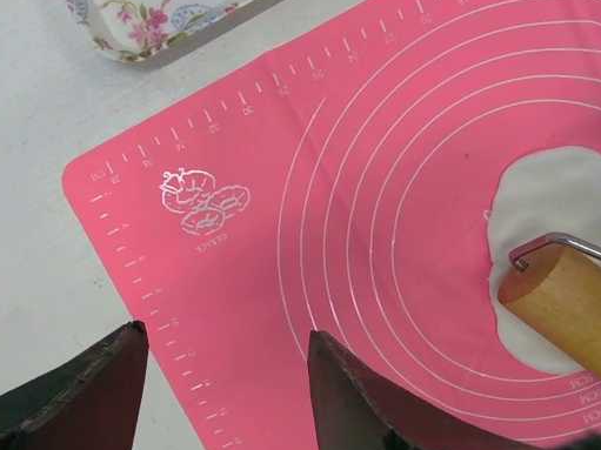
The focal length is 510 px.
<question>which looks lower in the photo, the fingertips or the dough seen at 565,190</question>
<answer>the fingertips</answer>
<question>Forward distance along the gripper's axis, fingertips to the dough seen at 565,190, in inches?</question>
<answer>4.7</answer>
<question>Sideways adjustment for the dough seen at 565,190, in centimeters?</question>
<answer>16.8 to the right</answer>
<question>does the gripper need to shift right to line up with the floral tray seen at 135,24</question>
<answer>no</answer>
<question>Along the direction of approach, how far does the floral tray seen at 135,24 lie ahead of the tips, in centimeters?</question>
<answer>17.6</answer>
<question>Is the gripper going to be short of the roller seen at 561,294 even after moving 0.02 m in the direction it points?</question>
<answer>yes</answer>
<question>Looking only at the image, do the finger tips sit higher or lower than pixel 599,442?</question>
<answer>higher</answer>
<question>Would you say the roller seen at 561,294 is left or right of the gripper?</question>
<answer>right</answer>
